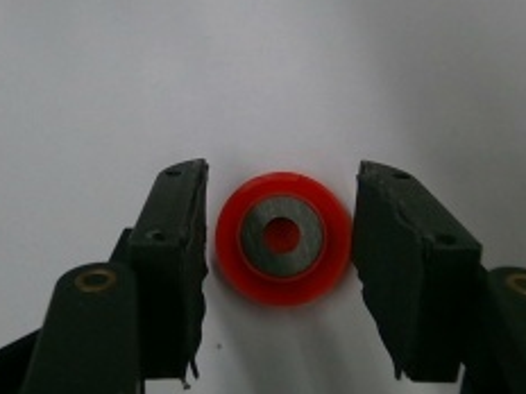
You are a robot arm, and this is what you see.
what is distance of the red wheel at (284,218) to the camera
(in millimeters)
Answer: about 109 mm
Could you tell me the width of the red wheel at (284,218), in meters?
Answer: about 0.029 m
